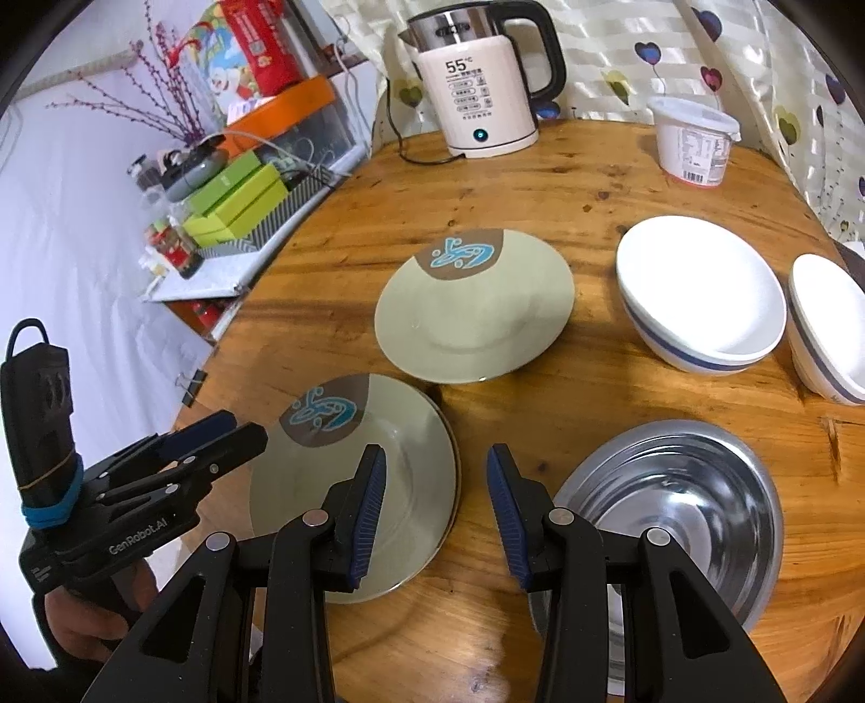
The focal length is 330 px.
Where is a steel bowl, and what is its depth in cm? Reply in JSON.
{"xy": [683, 477], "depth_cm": 12.6}
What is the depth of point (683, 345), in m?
0.122
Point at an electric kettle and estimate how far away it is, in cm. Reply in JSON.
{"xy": [460, 86], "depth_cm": 31.4}
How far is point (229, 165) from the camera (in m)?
0.442
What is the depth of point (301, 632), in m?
0.042
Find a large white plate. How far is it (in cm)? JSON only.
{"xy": [479, 301], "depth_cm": 24.4}
